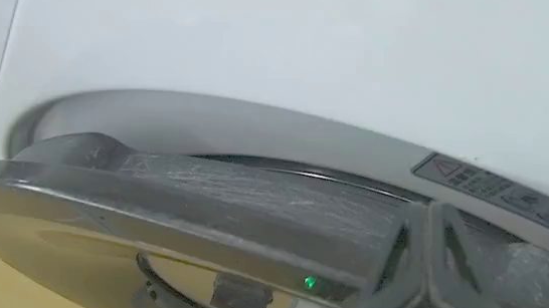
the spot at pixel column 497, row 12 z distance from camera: 10 cm
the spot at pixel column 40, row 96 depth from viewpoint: 22 cm
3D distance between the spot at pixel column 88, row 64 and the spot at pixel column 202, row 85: 4 cm
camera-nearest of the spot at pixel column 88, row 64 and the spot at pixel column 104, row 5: the spot at pixel column 104, row 5
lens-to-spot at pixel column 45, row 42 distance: 19 cm
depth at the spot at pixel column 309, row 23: 13 cm
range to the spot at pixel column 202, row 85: 17 cm
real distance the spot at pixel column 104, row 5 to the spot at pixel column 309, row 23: 6 cm
